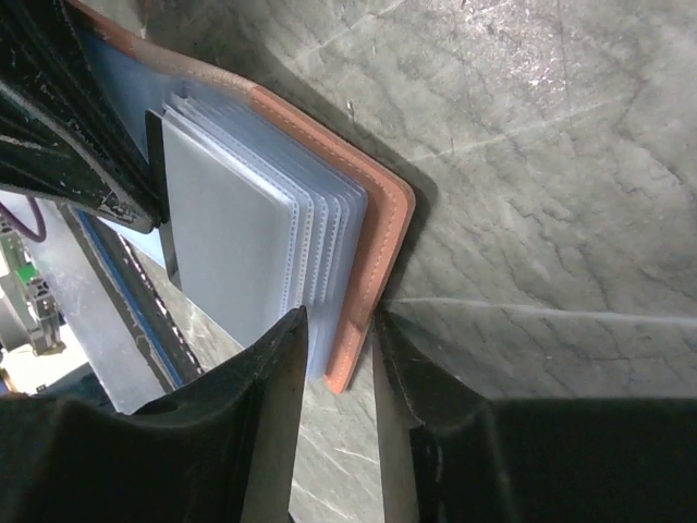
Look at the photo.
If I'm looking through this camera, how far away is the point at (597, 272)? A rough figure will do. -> approx. 9 cm
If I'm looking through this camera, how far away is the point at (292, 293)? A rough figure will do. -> approx. 14 cm
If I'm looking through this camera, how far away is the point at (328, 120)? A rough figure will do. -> approx. 13 cm
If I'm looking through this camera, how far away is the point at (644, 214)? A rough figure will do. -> approx. 8 cm
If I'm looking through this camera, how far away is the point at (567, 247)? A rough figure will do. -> approx. 10 cm
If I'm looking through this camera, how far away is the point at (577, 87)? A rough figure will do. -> approx. 8 cm
